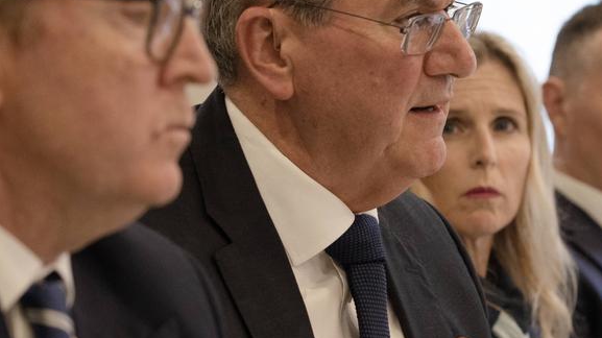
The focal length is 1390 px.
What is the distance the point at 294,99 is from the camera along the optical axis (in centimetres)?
198

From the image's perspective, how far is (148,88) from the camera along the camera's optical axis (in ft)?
4.08

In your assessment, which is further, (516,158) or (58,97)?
(516,158)

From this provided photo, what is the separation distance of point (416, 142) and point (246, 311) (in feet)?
1.27

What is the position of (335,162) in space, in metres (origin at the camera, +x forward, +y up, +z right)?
(1.95, 0.01, 0.05)

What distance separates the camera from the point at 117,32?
123 cm

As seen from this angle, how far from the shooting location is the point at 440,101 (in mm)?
2039

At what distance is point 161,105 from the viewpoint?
125cm

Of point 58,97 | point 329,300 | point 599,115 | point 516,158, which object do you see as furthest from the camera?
point 599,115

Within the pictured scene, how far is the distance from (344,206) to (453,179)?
0.86 m

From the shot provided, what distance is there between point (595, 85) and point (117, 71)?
235cm

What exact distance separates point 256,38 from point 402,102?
227 mm

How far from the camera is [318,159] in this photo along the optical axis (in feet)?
6.43

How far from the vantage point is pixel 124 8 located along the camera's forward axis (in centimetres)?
123

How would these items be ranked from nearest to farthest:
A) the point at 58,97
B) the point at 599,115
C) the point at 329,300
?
the point at 58,97
the point at 329,300
the point at 599,115

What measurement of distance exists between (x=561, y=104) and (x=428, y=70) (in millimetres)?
1531

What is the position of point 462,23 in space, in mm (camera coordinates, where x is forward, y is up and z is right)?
(2084, 220, 244)

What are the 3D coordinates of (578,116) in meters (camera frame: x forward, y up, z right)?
(3.41, 0.13, 0.69)

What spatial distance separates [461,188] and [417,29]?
809 mm

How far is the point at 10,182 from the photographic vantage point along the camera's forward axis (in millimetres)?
1217

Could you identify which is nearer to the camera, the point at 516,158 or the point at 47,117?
the point at 47,117

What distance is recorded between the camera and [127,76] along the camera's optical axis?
48.4 inches

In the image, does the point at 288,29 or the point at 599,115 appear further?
the point at 599,115
